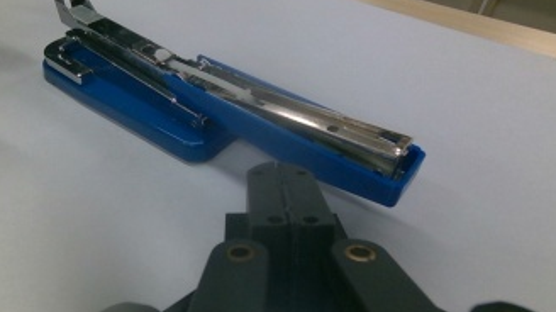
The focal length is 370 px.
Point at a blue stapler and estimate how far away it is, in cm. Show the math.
Location: (190, 104)
Opposite edges: (205, 160), (242, 72)
Size in pixels = sqrt((242 - 205)**2 + (160 - 72)**2) = 95 px
Actual size ~ 4.3 cm
Depth = focal length * actual size / size in pixels = 370 * 4.3 / 95 = 16.7 cm
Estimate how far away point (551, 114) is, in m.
0.201
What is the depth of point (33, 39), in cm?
25.7
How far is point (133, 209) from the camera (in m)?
0.154
